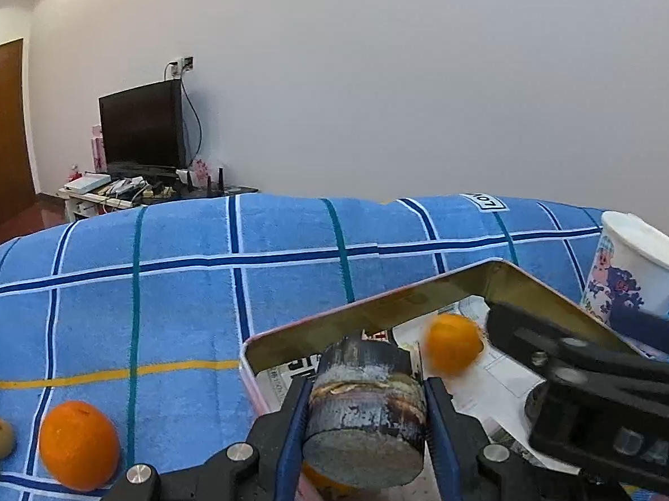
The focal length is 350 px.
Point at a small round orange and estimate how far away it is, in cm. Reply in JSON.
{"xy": [452, 343], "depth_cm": 19.1}
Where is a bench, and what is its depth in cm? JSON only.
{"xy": [192, 304], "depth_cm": 21.5}
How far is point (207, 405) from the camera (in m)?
0.171
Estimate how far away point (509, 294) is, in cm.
24.8
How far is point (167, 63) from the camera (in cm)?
124.2
